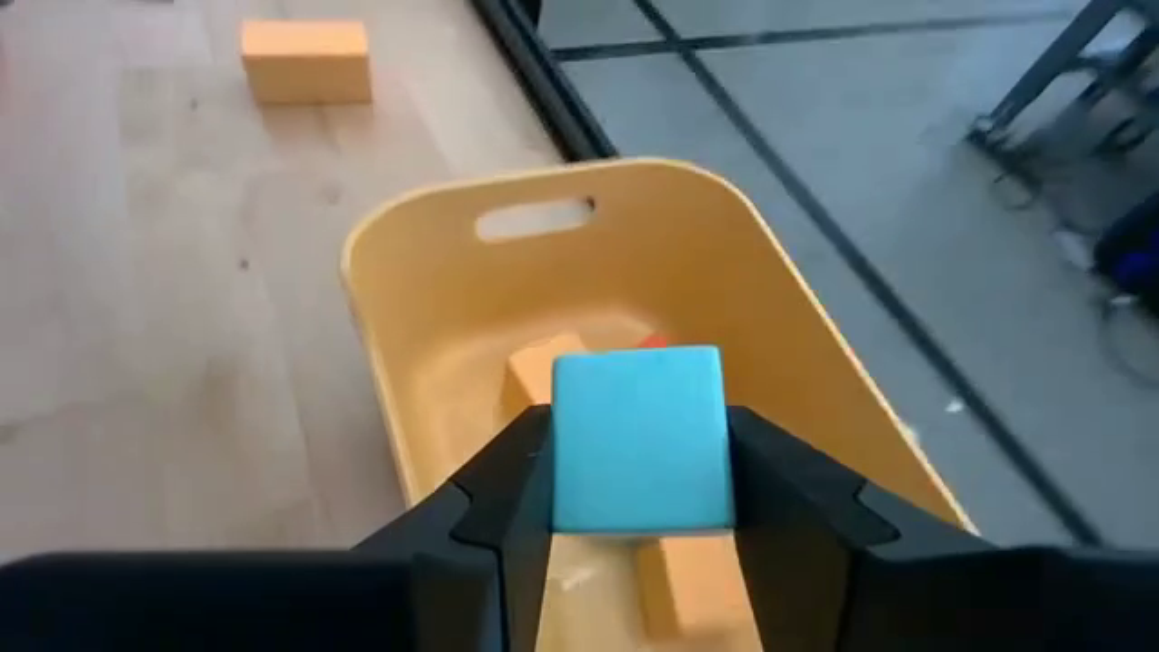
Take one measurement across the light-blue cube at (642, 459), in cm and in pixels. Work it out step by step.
Actual size ≈ 3.0 cm
Opposite edges: (640, 351), (644, 533)
Size in pixels = √((644 − 640)² + (533 − 351)²) = 182 px
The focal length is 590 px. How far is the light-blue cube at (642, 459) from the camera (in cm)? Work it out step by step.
Depth = focal length × actual size / size in pixels = 590 × 3.0 / 182 = 9.7 cm
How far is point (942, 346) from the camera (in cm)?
152.8
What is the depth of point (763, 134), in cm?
189.5
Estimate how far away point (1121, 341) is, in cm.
167.8
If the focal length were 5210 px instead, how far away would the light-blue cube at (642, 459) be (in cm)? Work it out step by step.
Depth = focal length × actual size / size in pixels = 5210 × 3.0 / 182 = 85.9 cm
